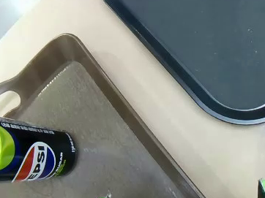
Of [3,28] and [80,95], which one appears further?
[3,28]

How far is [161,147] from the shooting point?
0.23m

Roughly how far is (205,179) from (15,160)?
6.39 inches

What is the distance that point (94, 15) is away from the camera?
29.5 cm

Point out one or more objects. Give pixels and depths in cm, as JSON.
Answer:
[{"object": "Pepsi can", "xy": [32, 158], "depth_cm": 19.5}]

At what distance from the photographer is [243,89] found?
0.23 meters

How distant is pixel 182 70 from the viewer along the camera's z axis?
250 mm

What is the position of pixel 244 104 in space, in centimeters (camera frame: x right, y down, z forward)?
(10.2, 0.4, 22.6)

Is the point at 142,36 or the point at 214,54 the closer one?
the point at 214,54

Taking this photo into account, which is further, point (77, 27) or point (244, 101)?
point (77, 27)

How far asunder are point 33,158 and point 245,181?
0.18 metres

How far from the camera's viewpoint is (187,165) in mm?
234

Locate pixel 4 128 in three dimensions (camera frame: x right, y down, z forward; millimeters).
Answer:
(-91, 19, 172)

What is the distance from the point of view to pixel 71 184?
0.864 feet

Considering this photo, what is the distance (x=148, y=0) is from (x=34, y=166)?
0.20 metres

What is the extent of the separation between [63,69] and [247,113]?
200 millimetres

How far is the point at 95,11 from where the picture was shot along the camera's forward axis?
295 millimetres

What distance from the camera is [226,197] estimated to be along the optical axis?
0.713 feet
